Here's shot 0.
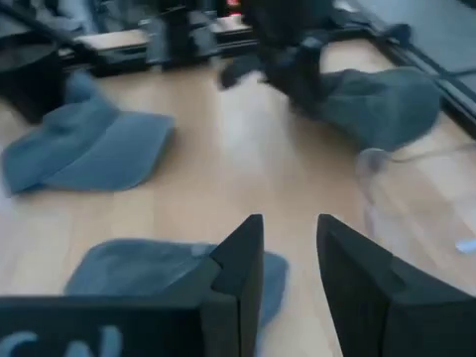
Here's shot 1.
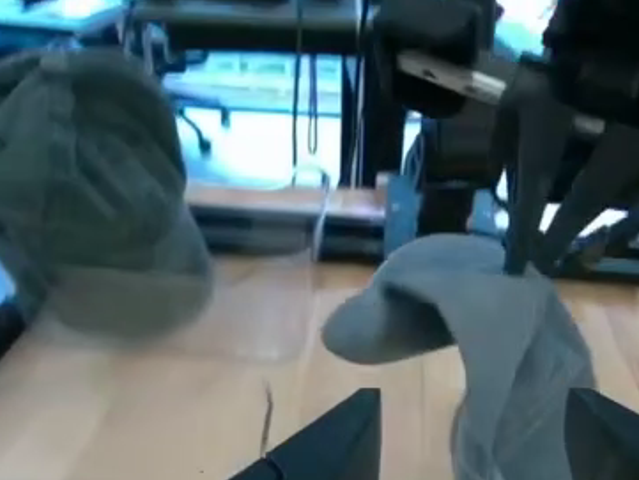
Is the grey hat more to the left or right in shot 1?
Left

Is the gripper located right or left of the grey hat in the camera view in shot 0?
Right

